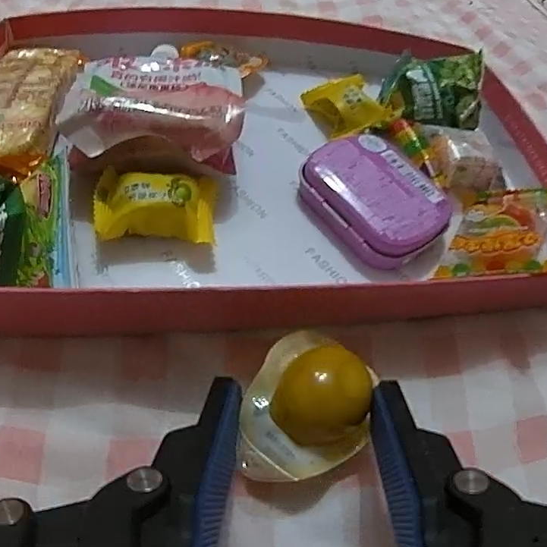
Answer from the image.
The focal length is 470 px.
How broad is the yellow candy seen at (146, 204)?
I'd estimate 2.2 cm.
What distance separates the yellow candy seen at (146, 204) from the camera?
It's roughly 14.9 cm from the lens.
